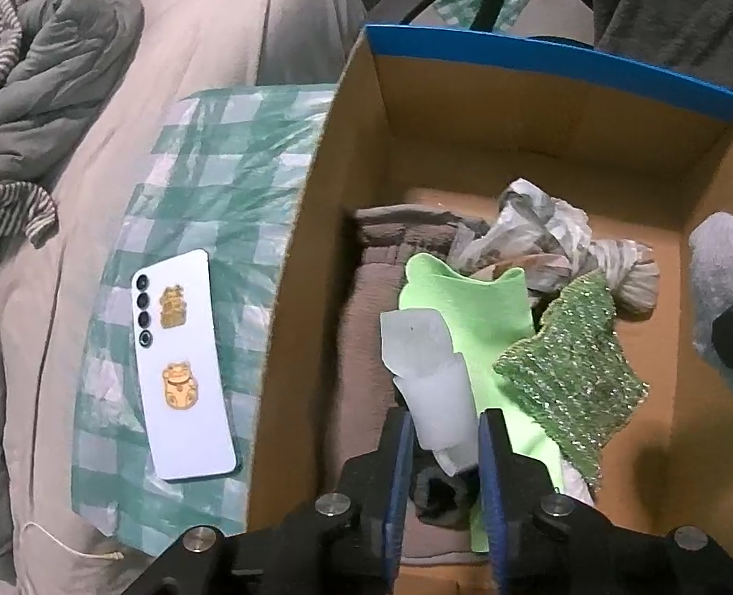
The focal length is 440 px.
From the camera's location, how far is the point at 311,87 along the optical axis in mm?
335

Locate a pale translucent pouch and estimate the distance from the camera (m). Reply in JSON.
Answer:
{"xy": [429, 375], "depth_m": 0.117}

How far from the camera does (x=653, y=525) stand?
0.21m

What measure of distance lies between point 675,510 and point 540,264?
0.18m

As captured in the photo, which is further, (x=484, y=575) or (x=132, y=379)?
(x=132, y=379)

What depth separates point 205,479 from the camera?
27.4cm

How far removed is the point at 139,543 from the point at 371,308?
265 mm

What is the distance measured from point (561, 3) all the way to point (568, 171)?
136.1 cm

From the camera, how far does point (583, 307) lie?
0.20 meters

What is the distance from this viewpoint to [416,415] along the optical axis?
0.12m

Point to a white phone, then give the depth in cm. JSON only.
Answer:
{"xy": [182, 361], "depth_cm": 29.2}

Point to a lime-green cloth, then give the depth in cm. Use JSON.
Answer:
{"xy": [479, 311], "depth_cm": 19.4}

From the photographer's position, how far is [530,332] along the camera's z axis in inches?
7.66

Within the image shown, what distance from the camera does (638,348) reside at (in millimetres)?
239

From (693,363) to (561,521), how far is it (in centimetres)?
21.6

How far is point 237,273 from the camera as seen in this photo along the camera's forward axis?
0.31 meters

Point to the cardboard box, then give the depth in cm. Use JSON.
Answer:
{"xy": [328, 225], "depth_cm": 21.7}

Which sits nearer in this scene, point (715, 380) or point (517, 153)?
point (715, 380)

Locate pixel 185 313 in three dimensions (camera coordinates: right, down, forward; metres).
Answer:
(-0.133, 0.011, 0.300)

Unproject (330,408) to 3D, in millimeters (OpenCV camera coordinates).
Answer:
(-21, 60, 234)

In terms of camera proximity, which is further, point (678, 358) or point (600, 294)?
point (678, 358)

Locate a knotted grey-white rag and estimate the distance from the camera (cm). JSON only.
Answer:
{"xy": [557, 247], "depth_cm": 19.7}
